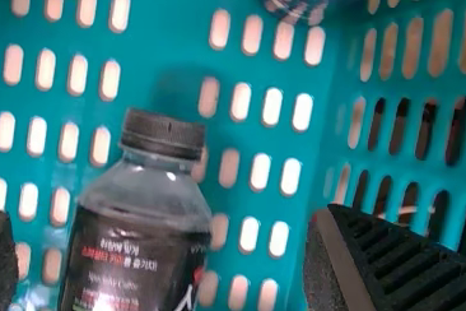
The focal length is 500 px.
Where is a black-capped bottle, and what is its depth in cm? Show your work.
Location: (139, 235)
Edge pixels: (64, 271), (195, 299)
Size in pixels = sqrt((195 - 64)^2 + (299 - 271)^2) = 134 px
Real size ≈ 6.1 cm
Depth = focal length * real size / size in pixels = 500 * 6.1 / 134 = 22.8 cm
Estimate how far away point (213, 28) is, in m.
0.27
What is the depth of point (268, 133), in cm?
28.1
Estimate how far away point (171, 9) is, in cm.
27.0
